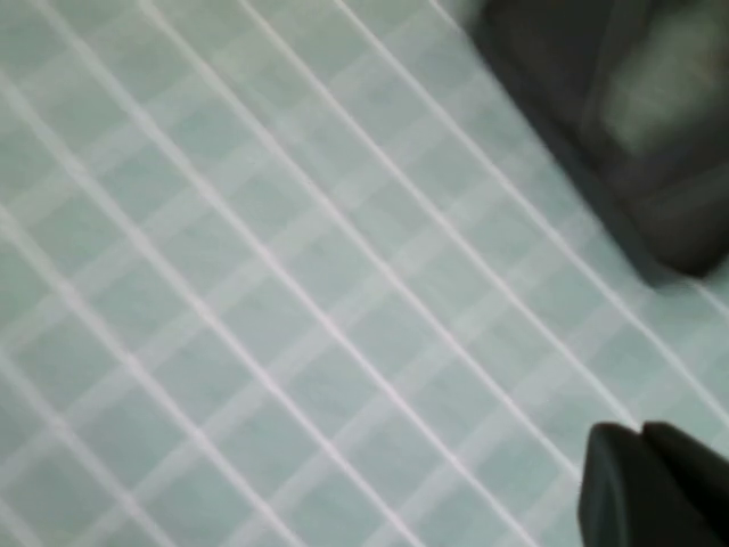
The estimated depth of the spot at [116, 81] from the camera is 35 cm.
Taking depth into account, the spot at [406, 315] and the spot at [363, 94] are 12 cm apart.
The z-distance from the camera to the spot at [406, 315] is 35 cm.
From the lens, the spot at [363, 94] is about 37 cm away.
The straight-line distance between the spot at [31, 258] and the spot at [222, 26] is 15 cm.
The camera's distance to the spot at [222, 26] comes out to 37 cm.
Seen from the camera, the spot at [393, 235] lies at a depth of 36 cm.
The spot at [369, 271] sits 35 cm from the camera.
